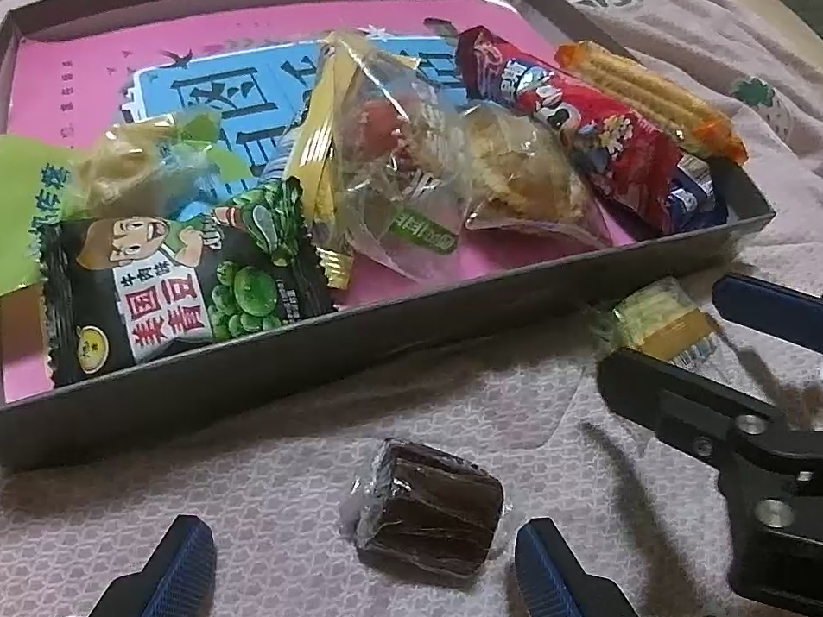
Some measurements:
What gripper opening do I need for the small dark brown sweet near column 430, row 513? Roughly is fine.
0.03 meters
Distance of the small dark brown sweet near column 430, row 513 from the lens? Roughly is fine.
0.11 meters
